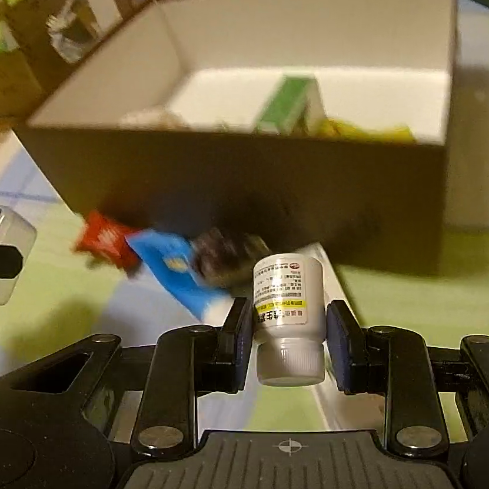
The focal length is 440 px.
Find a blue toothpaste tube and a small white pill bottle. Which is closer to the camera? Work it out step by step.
Blue toothpaste tube: pixel (177, 275), depth ≈ 31.4 cm
Small white pill bottle: pixel (287, 316), depth ≈ 13.3 cm
Depths: 13.3 < 31.4
Closer: small white pill bottle
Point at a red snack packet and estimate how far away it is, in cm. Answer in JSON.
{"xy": [106, 239], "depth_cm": 34.5}
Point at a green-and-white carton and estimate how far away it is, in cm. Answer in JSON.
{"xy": [290, 105], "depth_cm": 34.4}
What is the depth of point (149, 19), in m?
0.464
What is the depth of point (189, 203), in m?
0.307
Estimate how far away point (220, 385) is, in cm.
9.5
